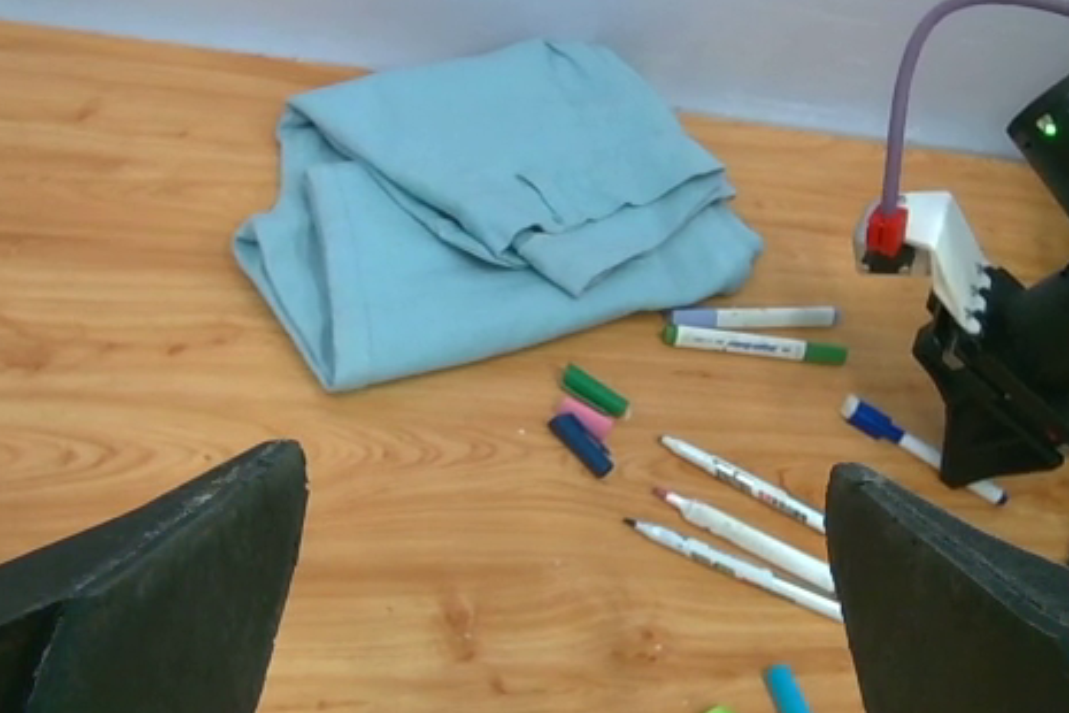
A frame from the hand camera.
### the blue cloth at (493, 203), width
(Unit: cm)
30.2 centimeters.

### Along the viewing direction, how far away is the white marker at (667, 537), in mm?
465 millimeters.

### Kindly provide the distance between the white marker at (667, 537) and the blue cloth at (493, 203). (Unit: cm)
22.0 centimeters.

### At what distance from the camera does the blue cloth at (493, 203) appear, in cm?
53.6 centimeters.

